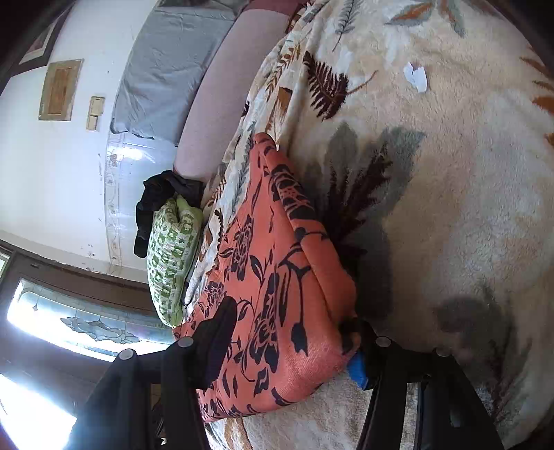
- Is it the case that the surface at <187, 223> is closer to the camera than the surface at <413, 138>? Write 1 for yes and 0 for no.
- 0
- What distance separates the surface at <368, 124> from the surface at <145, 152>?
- Somewhere around 100.9 cm.
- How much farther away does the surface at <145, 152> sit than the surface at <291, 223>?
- The gap is 67.4 cm.
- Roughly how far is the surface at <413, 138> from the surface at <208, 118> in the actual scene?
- My estimate is 61.7 cm.
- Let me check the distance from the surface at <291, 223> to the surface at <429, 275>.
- It's about 7.1 cm.
